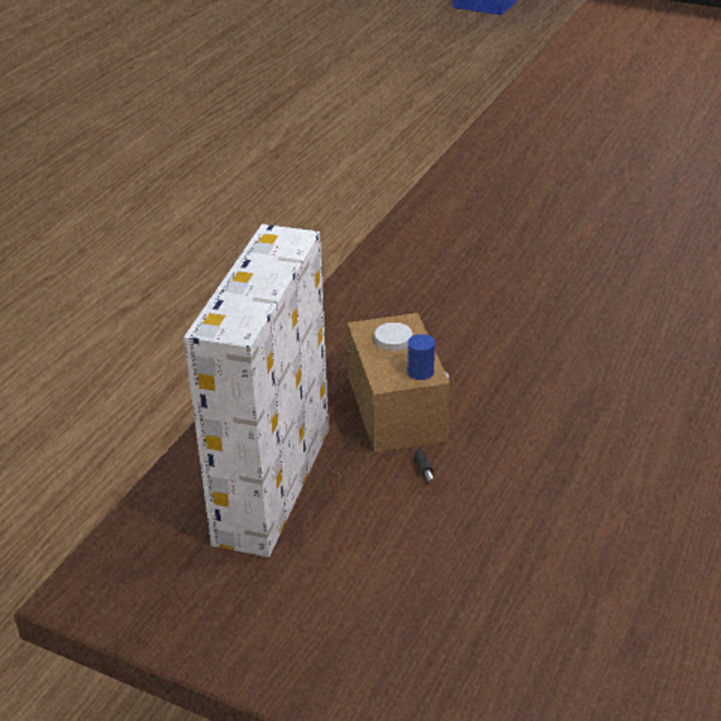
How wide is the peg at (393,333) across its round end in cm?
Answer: 3
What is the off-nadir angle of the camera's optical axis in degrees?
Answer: 53
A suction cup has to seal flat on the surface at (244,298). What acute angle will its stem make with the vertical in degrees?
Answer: 0
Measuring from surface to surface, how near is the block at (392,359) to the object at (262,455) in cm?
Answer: 3
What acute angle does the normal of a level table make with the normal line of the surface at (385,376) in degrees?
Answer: 0
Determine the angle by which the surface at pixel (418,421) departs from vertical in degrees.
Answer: 0
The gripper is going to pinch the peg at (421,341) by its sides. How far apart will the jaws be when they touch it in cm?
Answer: 2
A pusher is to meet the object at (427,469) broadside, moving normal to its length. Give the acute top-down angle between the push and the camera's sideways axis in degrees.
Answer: 14
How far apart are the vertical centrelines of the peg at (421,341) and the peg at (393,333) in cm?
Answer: 5
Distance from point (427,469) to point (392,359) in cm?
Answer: 10
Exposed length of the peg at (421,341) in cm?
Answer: 3
